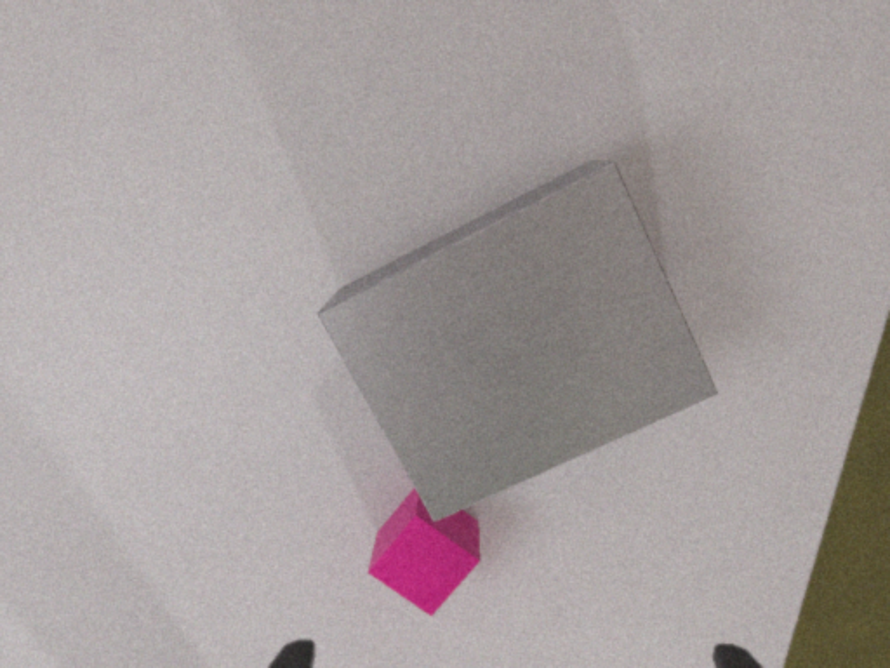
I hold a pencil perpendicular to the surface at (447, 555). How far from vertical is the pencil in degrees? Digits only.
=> 0
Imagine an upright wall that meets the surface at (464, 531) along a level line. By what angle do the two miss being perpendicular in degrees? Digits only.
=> 90
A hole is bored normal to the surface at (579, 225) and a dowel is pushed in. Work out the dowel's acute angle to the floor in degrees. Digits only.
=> 90
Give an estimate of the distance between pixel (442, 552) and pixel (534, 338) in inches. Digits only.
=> 4.5
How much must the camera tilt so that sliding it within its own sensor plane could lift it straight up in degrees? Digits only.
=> 76
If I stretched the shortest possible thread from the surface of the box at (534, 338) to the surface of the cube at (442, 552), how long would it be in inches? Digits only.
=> 0.4
